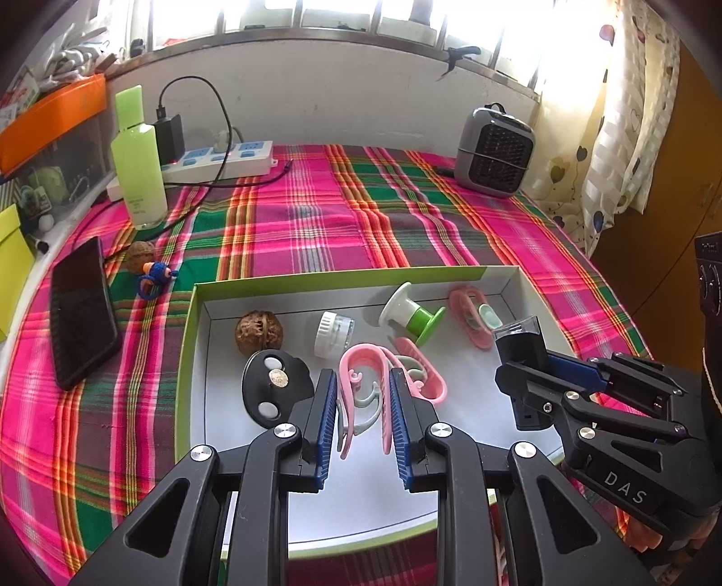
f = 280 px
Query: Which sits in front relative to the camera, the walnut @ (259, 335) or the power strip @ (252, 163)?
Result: walnut
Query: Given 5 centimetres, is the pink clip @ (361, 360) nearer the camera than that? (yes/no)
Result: no
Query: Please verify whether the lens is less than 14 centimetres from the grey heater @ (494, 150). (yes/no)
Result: no
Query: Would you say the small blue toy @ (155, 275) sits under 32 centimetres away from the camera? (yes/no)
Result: yes
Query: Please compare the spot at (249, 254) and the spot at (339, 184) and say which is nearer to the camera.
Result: spot at (249, 254)
